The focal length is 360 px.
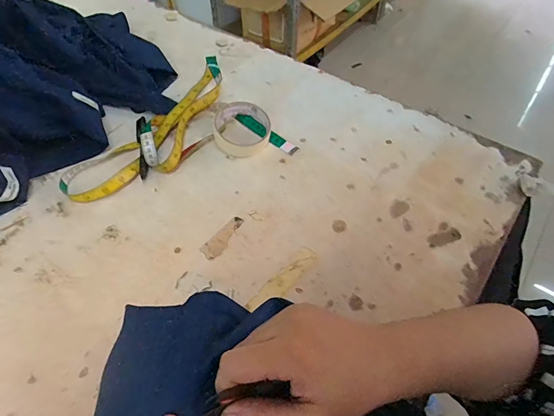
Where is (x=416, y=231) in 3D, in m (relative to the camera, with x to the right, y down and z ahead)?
(0.171, 0.029, 0.441)

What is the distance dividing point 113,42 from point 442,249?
0.65 meters

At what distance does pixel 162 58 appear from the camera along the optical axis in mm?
664

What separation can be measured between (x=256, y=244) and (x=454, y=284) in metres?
0.23

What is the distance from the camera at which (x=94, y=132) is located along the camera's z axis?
528 millimetres

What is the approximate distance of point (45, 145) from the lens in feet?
1.66

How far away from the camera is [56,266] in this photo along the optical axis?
0.42 m

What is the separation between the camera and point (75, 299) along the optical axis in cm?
39.6

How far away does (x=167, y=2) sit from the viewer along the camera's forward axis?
6.457 ft

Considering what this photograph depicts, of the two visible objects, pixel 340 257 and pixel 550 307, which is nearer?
pixel 550 307

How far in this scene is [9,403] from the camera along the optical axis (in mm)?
336

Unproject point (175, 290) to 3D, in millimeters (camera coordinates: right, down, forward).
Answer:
(-113, 92, 400)

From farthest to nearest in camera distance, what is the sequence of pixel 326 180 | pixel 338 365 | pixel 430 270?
pixel 326 180
pixel 430 270
pixel 338 365

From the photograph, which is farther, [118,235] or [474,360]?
[118,235]

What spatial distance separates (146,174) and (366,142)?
322 mm

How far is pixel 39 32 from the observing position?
561mm

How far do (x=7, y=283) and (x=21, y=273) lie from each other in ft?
0.05

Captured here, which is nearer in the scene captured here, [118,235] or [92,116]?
[118,235]

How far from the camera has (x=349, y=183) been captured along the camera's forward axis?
49.4 cm

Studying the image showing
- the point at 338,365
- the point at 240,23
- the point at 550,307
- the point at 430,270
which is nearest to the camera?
the point at 338,365

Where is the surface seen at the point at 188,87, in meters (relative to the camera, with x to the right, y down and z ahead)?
(-0.155, -0.212, 0.629)

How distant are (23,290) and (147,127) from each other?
257 millimetres

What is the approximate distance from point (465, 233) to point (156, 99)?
20.08 inches
